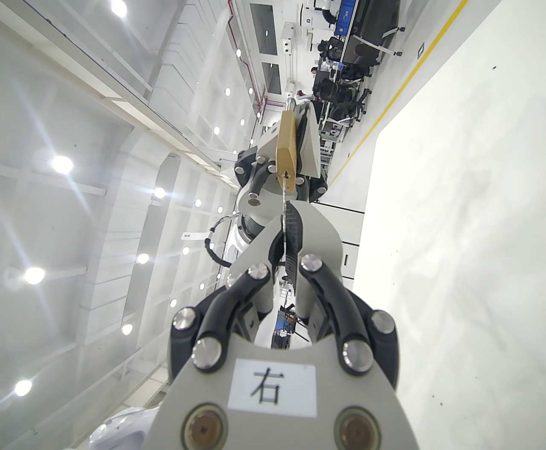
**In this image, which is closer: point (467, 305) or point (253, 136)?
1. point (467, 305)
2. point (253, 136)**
1

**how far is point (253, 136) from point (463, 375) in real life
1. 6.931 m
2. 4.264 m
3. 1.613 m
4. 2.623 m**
1

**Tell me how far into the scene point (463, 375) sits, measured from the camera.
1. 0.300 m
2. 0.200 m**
2

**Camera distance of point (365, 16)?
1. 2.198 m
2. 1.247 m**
1

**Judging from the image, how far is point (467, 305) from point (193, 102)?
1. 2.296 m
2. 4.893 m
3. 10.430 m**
2

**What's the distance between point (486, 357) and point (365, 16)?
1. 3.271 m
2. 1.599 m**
1

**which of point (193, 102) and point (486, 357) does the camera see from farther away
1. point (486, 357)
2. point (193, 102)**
2

